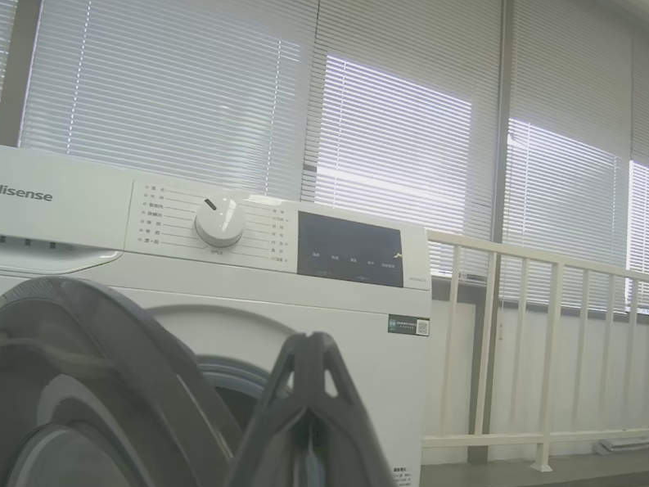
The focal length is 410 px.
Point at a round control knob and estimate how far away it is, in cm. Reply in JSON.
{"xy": [220, 218], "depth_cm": 43.2}
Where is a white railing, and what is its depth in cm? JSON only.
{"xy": [635, 402], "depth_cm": 165.7}
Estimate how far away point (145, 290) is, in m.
0.412
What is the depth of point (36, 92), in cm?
102.2
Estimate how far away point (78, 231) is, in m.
0.397
